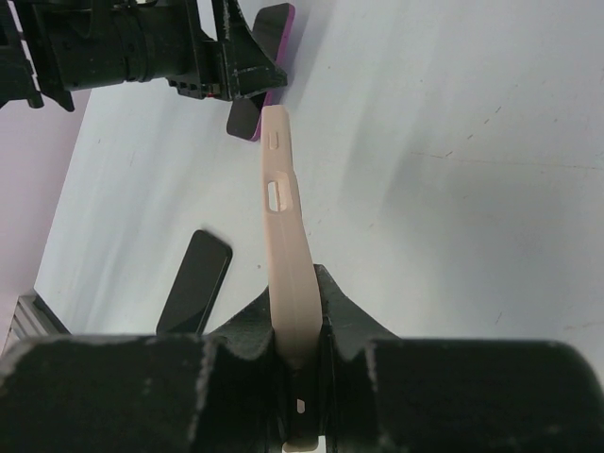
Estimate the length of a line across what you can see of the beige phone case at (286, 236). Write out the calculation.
Actual span ≈ 1.2 cm
Endpoints: (265, 239), (305, 235)
Apparent span = √((305 - 265)² + (239 - 235)²) = 40 px
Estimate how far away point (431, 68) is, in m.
0.31
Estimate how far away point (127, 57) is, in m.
0.29
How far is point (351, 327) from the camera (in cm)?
8.3
